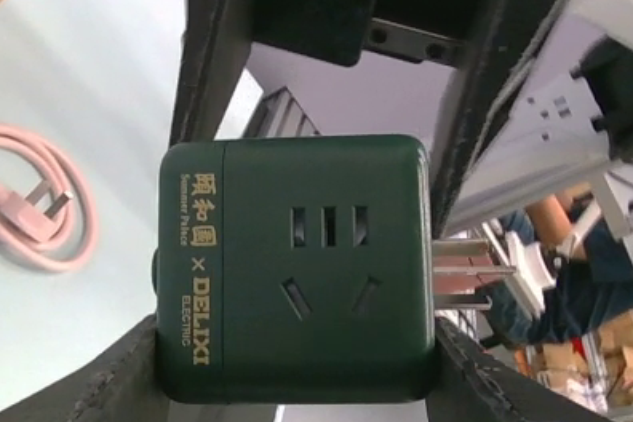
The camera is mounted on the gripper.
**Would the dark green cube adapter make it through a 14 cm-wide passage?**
yes

